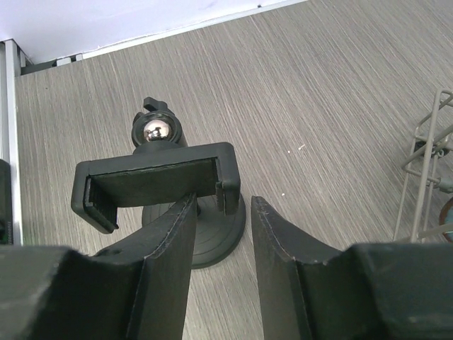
**Question:** Would the gripper still be short of the base disc located at (x=219, y=231) after advancing 3 centimeters in the direction it points? Yes or no?
**Answer:** yes

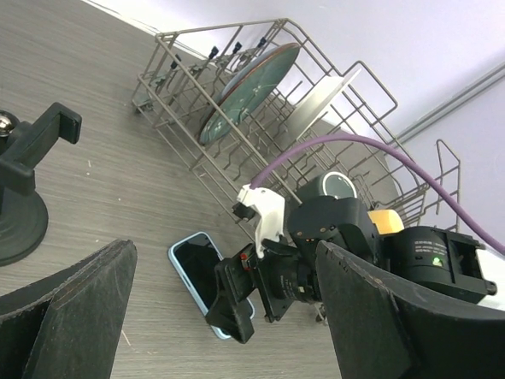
**Question:** Would the gripper still be short of the phone stand located at (x=2, y=214) after advancing 9.3 centimeters in the direction it points? Yes or no?
**Answer:** yes

